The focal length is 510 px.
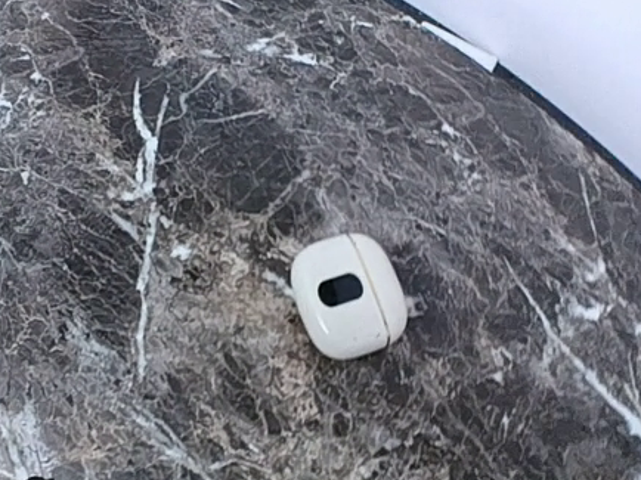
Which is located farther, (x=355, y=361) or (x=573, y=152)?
(x=573, y=152)

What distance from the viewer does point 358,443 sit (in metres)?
0.21

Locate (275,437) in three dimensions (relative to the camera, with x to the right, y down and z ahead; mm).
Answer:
(-18, 84, 203)

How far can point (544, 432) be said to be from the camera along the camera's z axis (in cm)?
21.8

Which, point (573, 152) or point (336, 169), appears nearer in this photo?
point (336, 169)

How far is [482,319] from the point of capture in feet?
0.78

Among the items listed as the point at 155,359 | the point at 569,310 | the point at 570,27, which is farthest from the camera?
the point at 570,27

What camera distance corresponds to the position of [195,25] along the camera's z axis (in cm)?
29.5

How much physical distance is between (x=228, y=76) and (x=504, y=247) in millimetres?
180

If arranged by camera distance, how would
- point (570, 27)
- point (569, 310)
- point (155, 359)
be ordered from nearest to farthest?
point (155, 359) < point (569, 310) < point (570, 27)

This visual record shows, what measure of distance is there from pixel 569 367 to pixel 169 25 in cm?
30.5

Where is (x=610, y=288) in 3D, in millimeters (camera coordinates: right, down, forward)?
(166, 26, 256)

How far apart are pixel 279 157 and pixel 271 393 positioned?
12.0 centimetres

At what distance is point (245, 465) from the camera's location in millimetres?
196

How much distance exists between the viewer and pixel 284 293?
0.23m

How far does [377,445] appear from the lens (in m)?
0.21

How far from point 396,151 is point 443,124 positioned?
0.124ft

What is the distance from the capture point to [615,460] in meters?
0.22

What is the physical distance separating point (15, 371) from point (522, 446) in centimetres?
23.9

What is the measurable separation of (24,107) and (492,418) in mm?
304

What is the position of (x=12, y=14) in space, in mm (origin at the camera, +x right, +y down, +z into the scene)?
(-213, -165, 288)

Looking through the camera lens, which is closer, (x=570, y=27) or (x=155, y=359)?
(x=155, y=359)

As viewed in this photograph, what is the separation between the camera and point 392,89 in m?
0.29
